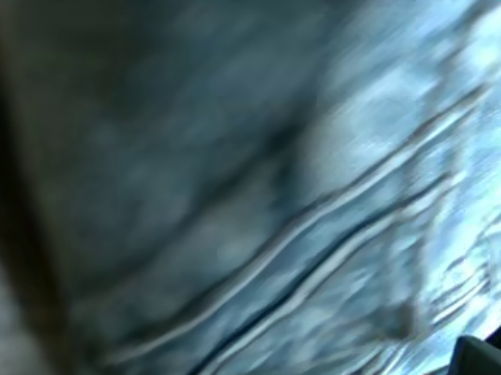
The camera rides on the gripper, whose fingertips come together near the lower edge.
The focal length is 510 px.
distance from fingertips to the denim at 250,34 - 6.0 centimetres.
